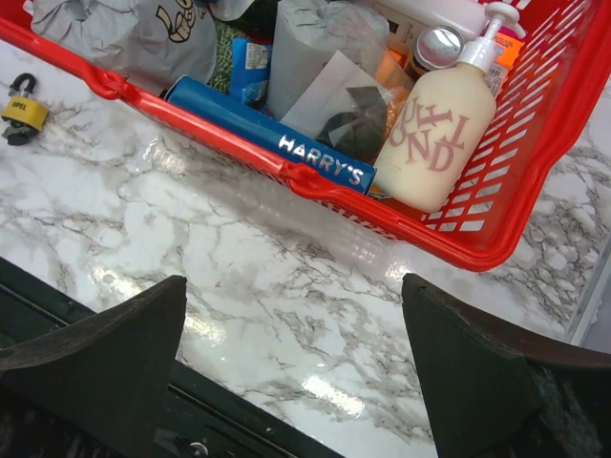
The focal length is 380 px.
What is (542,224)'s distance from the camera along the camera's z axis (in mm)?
482

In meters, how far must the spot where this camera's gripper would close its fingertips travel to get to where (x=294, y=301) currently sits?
0.34

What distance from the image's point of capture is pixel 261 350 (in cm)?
47.4

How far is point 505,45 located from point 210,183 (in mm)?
381

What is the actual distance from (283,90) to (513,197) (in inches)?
9.25

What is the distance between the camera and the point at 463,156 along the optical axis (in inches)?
13.16

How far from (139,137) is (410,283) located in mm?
486

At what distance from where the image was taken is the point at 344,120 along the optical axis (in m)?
0.37

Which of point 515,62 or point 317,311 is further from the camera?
point 317,311

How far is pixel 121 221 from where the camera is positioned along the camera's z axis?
501mm

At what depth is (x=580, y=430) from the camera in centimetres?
5.6

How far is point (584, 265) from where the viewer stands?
473 millimetres

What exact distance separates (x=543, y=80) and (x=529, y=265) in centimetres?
25.9

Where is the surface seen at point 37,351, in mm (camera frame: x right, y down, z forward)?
(-55, 25, 76)

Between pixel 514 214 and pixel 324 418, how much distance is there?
346 mm

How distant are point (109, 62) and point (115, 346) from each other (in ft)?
0.92

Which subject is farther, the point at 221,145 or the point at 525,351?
the point at 221,145

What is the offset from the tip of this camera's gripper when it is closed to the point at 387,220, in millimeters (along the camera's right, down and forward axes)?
(58, -26, 97)

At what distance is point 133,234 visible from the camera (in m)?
0.50

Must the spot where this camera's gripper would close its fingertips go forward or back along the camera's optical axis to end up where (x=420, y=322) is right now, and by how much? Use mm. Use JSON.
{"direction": "back", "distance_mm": 27}

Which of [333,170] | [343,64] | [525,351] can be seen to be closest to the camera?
[525,351]

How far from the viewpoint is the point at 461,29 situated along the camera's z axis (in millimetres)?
392

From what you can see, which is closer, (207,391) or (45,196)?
(207,391)

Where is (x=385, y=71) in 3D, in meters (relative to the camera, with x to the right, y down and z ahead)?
(0.073, -0.151, 0.351)

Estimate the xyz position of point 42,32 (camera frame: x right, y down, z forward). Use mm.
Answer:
(-219, -164, 306)

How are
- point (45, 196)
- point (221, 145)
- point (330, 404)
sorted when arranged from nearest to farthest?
point (221, 145), point (330, 404), point (45, 196)

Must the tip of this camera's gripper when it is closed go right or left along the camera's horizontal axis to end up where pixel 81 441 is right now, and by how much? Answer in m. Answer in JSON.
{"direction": "left", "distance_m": 0.042}
